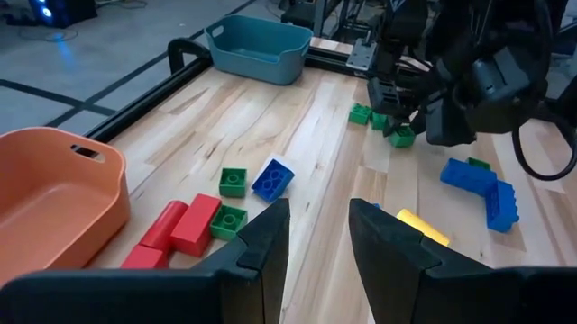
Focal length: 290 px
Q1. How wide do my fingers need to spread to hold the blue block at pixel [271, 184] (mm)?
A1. 37 mm

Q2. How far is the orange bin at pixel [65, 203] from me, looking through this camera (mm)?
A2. 339 mm

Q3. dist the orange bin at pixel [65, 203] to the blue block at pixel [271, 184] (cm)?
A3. 24.4 cm

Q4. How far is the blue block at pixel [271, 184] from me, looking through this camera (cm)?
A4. 37.4 cm

